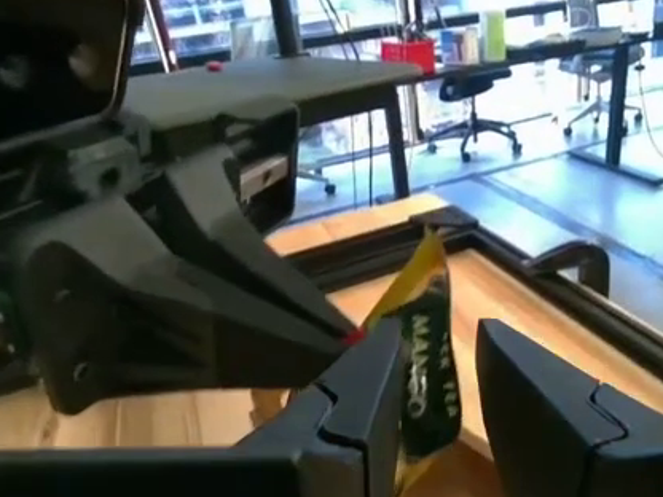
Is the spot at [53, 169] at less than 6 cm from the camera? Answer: no
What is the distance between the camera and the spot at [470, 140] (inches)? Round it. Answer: 141 in
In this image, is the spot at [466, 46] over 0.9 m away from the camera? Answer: yes
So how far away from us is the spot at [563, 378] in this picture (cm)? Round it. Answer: 7 cm
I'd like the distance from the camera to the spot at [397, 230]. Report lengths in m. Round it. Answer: 0.60 m
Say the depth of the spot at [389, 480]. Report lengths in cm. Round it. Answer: 8 cm
